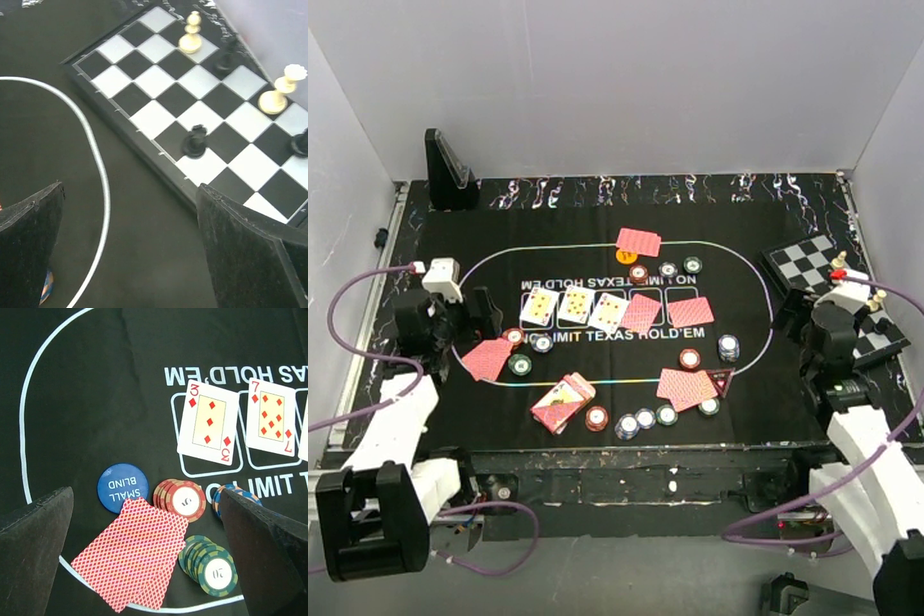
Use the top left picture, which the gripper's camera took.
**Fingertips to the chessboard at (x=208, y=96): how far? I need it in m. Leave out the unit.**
0.178

